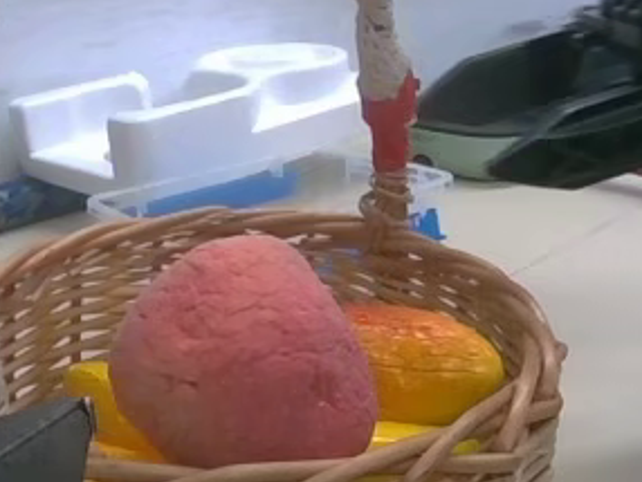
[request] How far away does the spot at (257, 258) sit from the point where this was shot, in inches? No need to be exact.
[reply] about 9 in
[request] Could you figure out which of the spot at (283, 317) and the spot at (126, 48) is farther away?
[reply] the spot at (126, 48)
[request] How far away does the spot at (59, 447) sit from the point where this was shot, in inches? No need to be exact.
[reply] about 4 in
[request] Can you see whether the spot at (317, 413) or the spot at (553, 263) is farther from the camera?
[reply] the spot at (553, 263)
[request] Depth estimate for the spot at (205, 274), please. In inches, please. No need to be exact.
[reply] about 9 in
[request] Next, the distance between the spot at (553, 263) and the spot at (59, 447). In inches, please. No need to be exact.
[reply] about 21 in
